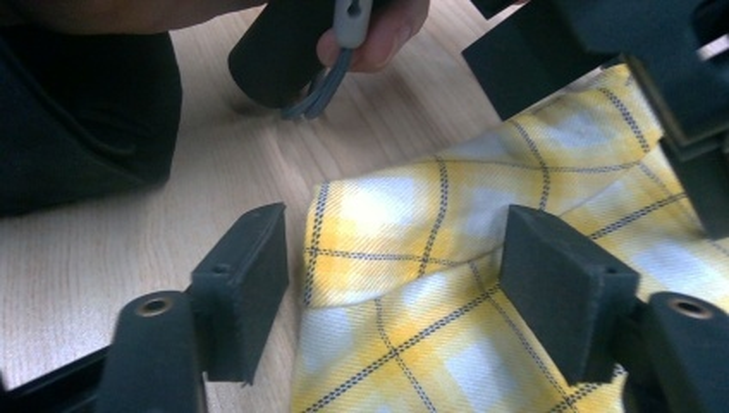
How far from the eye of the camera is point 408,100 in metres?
0.142

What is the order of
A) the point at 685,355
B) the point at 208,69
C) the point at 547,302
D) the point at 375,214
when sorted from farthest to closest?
the point at 208,69 → the point at 375,214 → the point at 547,302 → the point at 685,355

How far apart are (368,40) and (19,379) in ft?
0.410

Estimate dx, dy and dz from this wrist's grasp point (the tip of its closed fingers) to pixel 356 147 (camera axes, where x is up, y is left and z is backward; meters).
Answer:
(0.027, 0.011, -0.018)

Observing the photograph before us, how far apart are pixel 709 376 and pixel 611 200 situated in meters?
0.065

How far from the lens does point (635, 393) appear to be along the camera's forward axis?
57mm

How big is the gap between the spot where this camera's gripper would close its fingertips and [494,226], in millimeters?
29

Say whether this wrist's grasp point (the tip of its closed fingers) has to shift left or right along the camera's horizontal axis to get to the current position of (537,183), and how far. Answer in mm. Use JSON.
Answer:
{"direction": "right", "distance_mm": 38}

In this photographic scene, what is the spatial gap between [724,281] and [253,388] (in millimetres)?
117

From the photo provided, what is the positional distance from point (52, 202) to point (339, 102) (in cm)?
9.7

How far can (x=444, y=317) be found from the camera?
3.82 inches

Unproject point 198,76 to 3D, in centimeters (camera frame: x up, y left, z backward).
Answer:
(5.0, 6.4, -14.4)

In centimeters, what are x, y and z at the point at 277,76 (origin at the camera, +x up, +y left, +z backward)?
(4.1, 2.7, -11.8)

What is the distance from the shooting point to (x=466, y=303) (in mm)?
98

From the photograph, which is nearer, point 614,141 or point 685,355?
point 685,355

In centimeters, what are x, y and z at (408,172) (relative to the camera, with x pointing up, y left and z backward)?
(0.9, -1.2, -9.8)

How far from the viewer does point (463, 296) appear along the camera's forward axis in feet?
0.324

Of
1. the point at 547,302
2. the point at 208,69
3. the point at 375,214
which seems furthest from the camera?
the point at 208,69

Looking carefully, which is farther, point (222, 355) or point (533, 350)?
point (533, 350)

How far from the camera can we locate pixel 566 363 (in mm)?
66

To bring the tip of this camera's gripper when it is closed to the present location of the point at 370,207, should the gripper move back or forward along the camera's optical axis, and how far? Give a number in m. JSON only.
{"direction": "back", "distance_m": 0.021}

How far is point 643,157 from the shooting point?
0.103m

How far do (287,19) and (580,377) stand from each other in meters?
0.107

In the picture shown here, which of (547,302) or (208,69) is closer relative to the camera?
(547,302)

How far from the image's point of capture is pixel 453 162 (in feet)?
0.336

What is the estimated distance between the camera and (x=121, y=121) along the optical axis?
116 millimetres

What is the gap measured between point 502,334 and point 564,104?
0.247 feet
